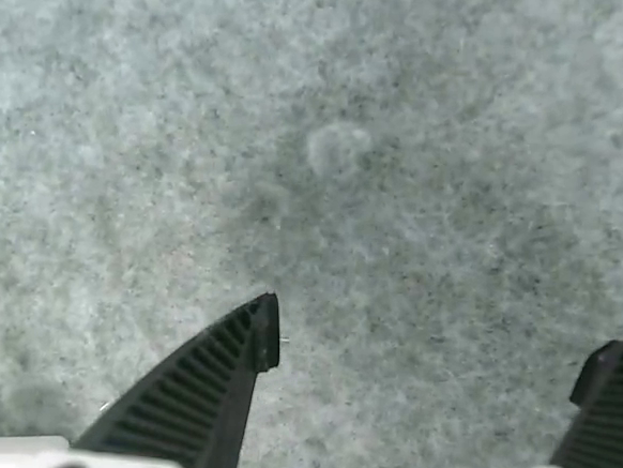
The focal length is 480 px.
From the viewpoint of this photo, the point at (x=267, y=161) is 13 cm away.
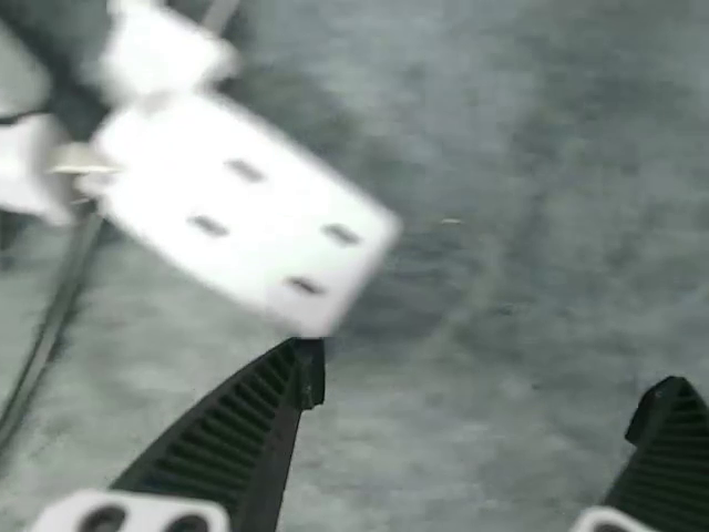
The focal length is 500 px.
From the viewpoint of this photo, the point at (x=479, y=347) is 12 cm away.
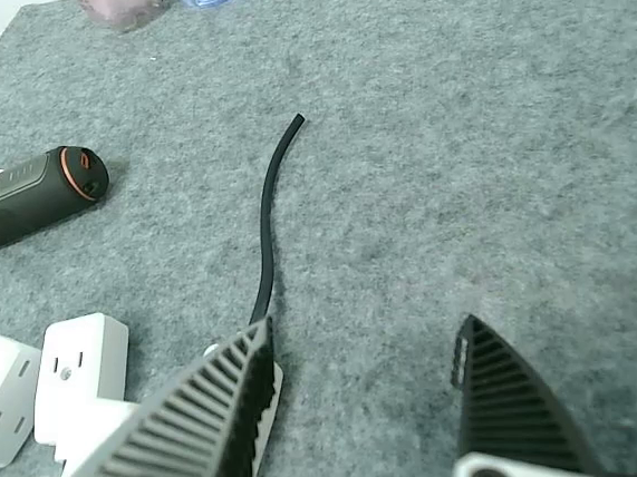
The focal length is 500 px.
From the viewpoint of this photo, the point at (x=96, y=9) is 38 cm away.
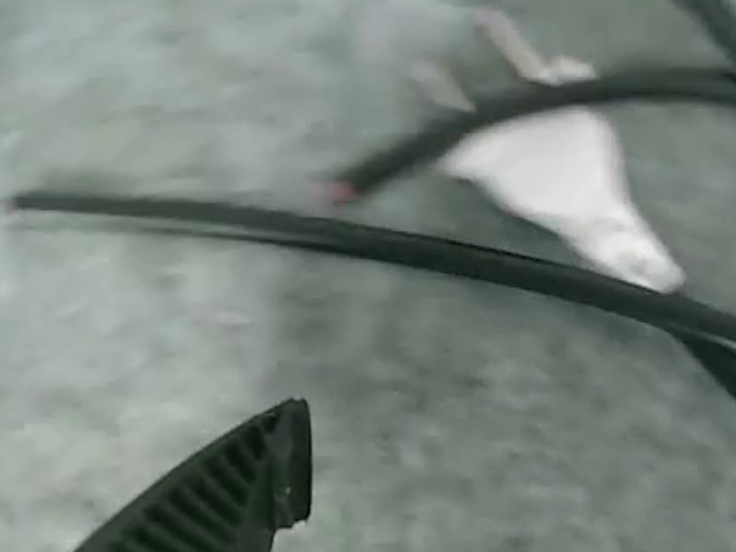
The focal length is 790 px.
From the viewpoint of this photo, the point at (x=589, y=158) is 13 cm away.
